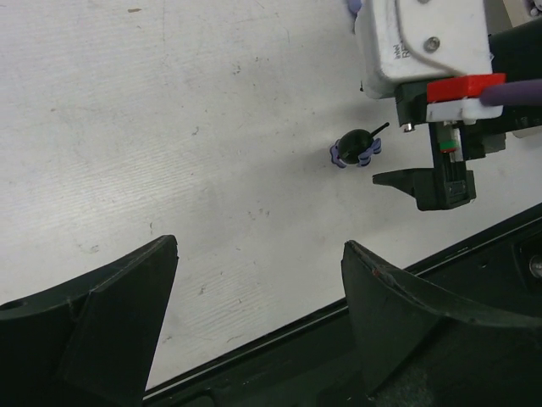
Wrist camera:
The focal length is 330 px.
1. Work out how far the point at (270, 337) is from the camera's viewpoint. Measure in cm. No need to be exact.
34 centimetres
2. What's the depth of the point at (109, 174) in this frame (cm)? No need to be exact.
31 centimetres
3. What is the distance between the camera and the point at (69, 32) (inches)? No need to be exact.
12 inches
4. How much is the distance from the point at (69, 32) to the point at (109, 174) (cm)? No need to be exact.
14 centimetres
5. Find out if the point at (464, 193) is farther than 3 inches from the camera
Yes
